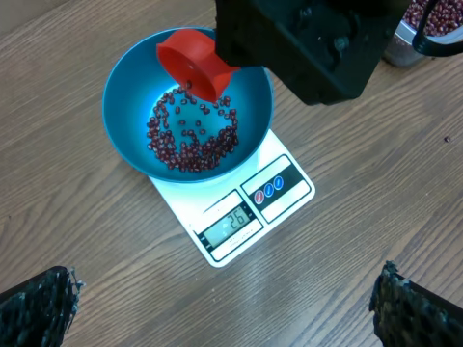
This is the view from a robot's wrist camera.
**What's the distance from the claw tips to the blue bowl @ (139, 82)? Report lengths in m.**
~0.301 m

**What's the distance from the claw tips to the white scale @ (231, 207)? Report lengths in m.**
~0.266 m

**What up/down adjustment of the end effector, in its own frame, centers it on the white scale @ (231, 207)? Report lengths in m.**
0.121 m down

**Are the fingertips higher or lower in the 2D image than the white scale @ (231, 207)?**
lower

